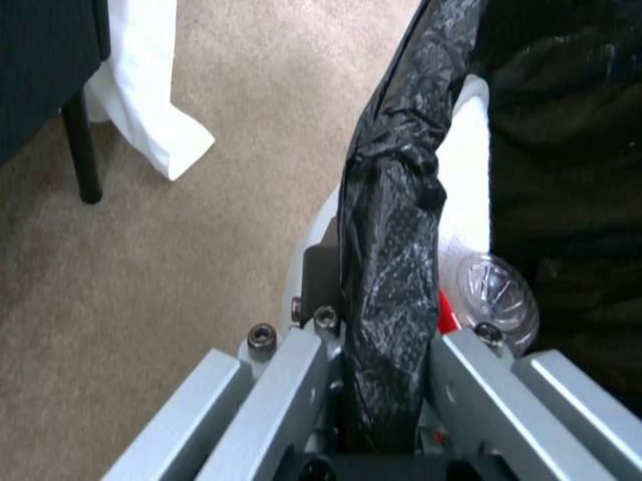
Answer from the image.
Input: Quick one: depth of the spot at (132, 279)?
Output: The camera's distance to the spot at (132, 279) comes out to 45.0 cm.
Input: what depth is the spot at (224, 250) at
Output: The camera sees the spot at (224, 250) at a depth of 52.1 cm.
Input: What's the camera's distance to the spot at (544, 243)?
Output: The depth of the spot at (544, 243) is 21.3 cm.
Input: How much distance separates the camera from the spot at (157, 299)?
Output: The camera's distance to the spot at (157, 299) comes out to 45.5 cm.
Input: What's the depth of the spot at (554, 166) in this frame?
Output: Measured from the camera, the spot at (554, 166) is 19.4 cm away.
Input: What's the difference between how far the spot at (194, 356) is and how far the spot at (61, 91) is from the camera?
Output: Along the viewing axis, the spot at (194, 356) lies beyond the spot at (61, 91) by 16.0 cm.
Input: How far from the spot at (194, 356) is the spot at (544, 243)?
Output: The spot at (544, 243) and the spot at (194, 356) sit about 41.6 cm from each other.
